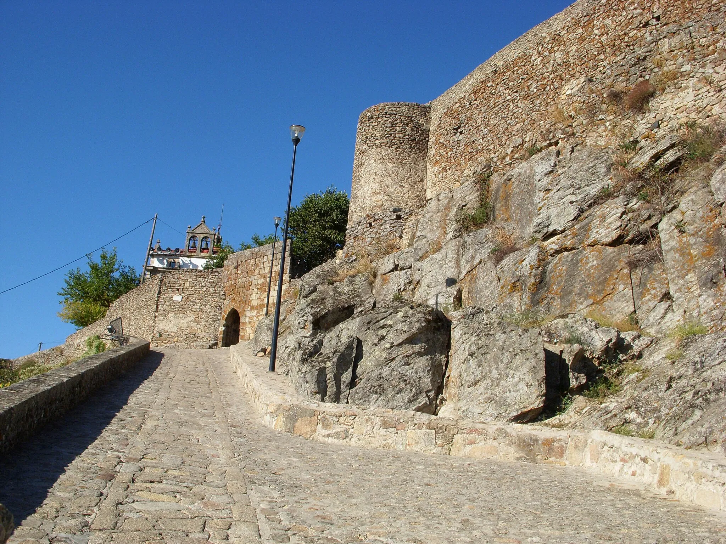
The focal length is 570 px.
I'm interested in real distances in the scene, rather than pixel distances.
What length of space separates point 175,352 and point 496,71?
44.9ft

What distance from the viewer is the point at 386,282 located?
48.1 ft

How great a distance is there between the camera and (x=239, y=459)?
5.58 m

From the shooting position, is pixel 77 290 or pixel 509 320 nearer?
pixel 509 320

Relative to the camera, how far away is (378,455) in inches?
251

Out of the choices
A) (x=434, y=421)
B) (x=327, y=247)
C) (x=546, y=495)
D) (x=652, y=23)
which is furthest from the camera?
(x=327, y=247)

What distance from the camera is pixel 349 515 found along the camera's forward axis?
12.8 feet

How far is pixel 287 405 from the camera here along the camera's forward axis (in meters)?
7.68

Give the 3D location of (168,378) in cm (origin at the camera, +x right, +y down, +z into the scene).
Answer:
(-410, 225, 1208)

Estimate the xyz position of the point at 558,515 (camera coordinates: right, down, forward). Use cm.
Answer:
(139, 174, 408)

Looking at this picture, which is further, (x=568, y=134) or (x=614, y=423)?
(x=568, y=134)

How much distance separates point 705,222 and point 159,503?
8.52m

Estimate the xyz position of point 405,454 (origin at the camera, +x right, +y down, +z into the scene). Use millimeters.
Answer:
(484, 2084, 6539)

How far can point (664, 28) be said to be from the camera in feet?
40.4

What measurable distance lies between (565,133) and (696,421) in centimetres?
919

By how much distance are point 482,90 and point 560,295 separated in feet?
28.8

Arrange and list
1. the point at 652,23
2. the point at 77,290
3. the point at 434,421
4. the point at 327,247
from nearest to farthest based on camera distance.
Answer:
the point at 434,421, the point at 652,23, the point at 327,247, the point at 77,290

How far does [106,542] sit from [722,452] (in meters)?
4.86

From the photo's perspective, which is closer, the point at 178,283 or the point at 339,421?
the point at 339,421

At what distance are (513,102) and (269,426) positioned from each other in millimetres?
11670

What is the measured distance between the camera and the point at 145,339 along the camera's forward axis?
80.6 ft

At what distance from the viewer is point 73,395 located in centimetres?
750

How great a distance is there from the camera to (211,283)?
81.6 feet
